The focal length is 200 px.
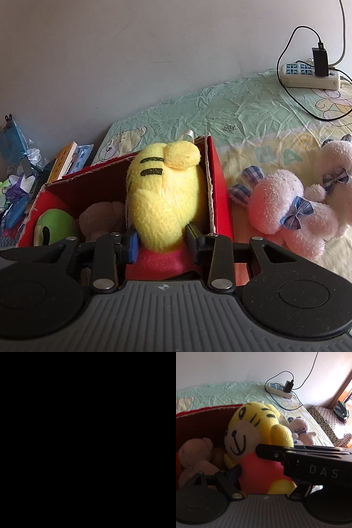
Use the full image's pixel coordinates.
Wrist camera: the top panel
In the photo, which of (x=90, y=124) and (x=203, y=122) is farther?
(x=90, y=124)

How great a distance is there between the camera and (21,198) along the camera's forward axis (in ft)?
2.12

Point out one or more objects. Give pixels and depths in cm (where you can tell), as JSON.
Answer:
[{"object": "red cardboard box", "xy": [218, 190]}, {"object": "bed sheet", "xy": [245, 114], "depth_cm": 42.1}]

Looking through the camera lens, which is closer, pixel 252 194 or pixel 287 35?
pixel 252 194

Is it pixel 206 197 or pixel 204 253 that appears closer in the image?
pixel 204 253

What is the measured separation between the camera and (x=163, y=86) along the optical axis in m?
0.59

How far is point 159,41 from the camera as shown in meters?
0.48

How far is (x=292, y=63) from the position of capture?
429 millimetres

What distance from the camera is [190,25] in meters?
0.44

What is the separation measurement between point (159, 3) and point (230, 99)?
0.33 m

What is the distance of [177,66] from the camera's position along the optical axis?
0.54m

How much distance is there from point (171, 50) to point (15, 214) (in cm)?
77.3

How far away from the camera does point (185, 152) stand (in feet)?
0.50

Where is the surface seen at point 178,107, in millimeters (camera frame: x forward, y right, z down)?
(563, 9, -199)

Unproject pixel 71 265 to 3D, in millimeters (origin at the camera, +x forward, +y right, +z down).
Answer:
(65, -40, 35)

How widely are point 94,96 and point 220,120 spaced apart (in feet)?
1.44

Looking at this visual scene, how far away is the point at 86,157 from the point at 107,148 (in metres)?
0.13

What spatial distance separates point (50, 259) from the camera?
6.7cm
